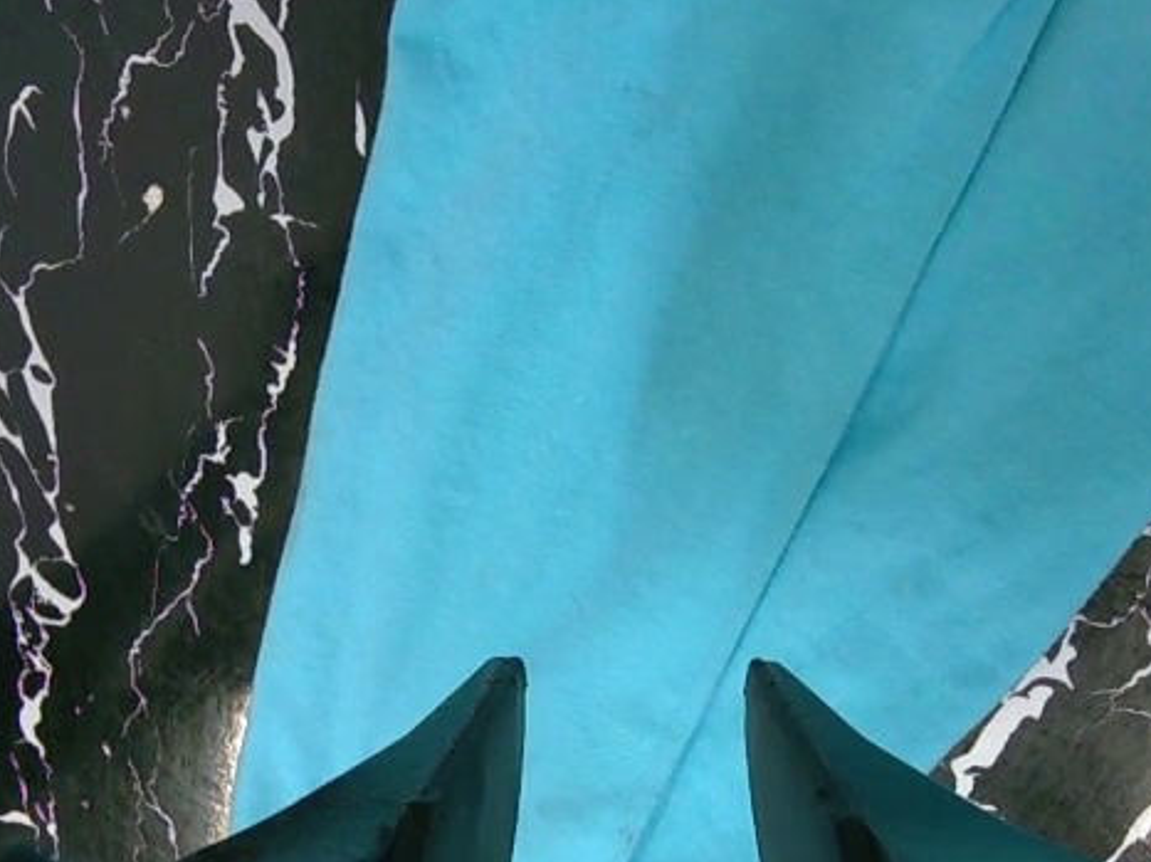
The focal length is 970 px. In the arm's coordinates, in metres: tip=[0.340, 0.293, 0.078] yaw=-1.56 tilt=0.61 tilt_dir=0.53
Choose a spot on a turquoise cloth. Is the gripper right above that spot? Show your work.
Turquoise cloth: at (806, 302)
Going straight down, the gripper lands at: (727, 561)
Error right in the image ≈ 0.014 m
Error up in the image ≈ 0.052 m
Image right, in the arm's axes = (cos(yaw), sin(yaw)) = (cos(-1.56), sin(-1.56)) = (0.011, -1.000)
Image up, in the arm's axes = (-sin(yaw), cos(yaw)) = (1.000, 0.011)
Move = error right * image right + error up * image up = 0.014 * (0.011, -1.000) + 0.052 * (1.000, 0.011) = (0.052, -0.013) m
New position = tip + move = (0.340, 0.293) + (0.052, -0.013) = (0.392, 0.280) m
Distance to move = sqrt(0.052^2 + (-0.013)^2) = 0.054 m
Lined up (within 0.02 m)? 0.054 >= 0.02, so no
